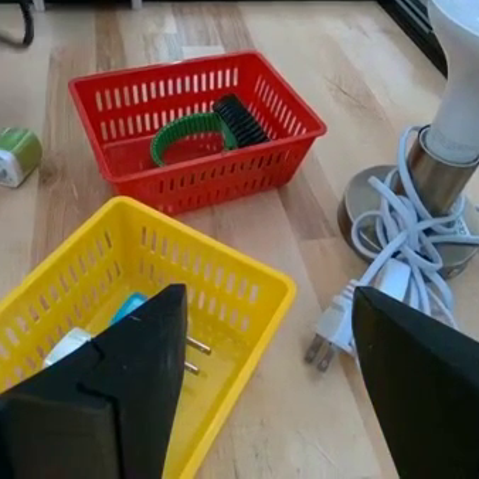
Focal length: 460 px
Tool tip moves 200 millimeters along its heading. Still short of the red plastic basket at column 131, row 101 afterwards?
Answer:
yes
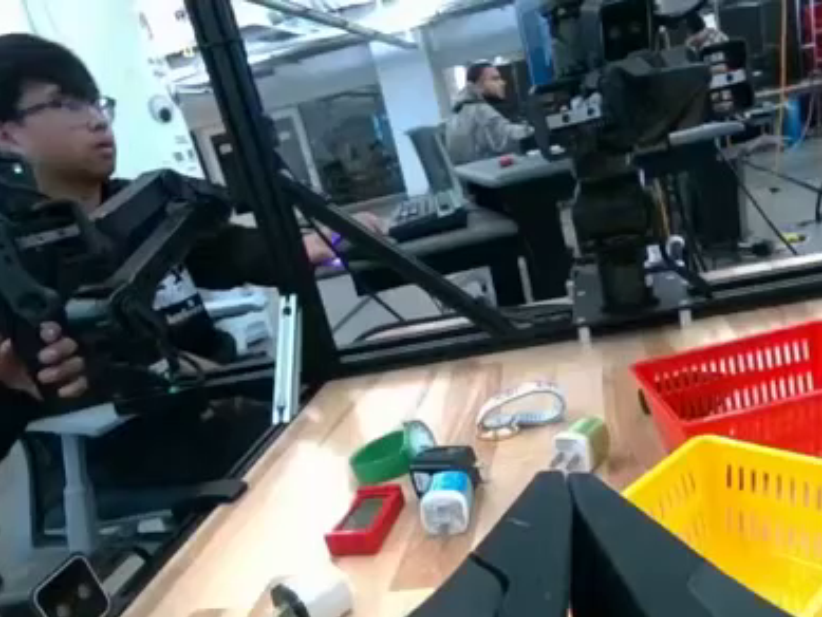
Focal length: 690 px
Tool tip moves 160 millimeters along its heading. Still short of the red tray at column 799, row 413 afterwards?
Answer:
yes
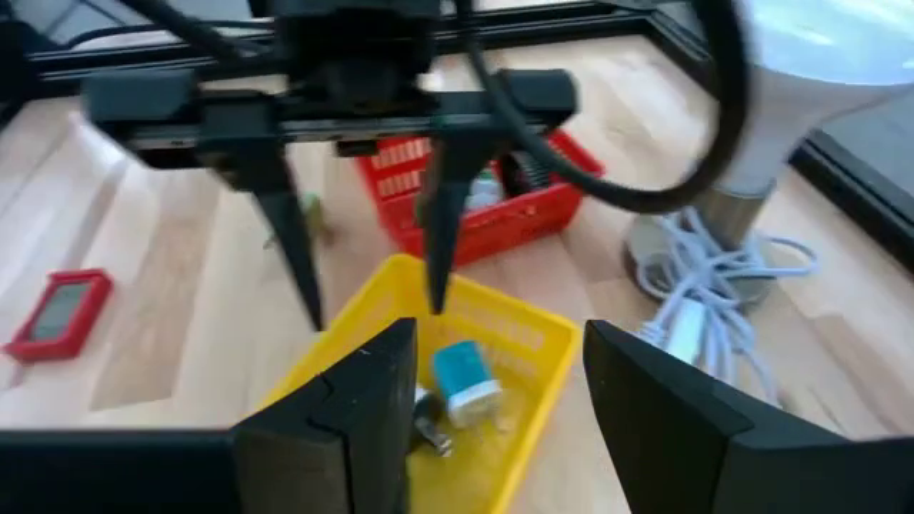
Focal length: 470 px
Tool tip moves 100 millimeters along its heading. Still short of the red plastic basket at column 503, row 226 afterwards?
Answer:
yes
